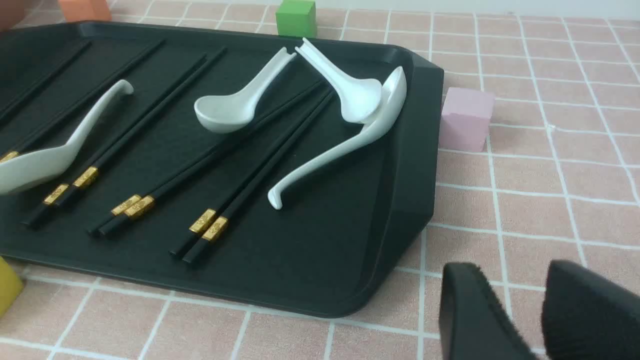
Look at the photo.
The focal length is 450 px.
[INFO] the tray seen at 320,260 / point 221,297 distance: 6 cm
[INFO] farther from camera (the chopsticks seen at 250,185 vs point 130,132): point 130,132
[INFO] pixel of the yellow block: 7,290
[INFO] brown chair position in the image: not in frame
